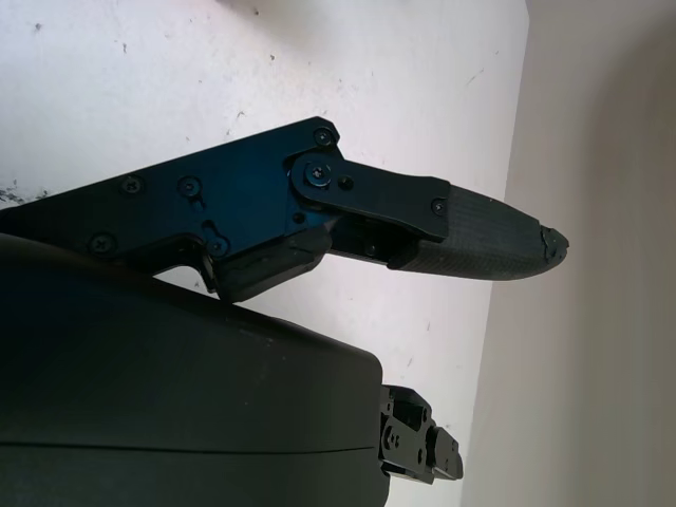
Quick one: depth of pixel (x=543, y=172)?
75.2 cm
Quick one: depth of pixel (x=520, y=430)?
60.8 cm
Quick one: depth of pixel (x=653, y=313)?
58.6 cm
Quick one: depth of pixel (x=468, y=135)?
54.3 cm
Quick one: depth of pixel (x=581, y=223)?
68.9 cm
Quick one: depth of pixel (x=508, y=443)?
60.8 cm
